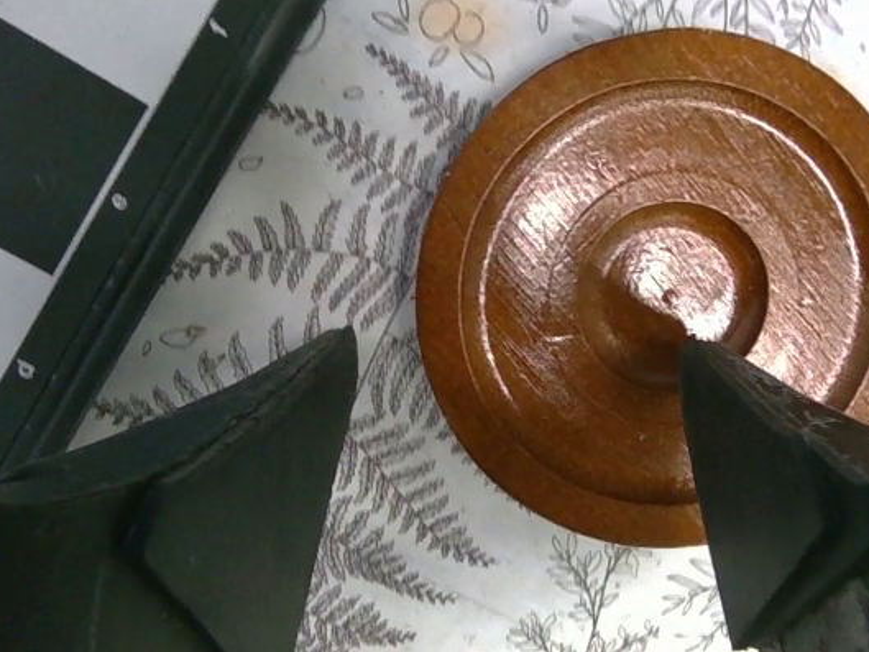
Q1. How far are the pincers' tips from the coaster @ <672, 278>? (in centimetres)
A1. 4

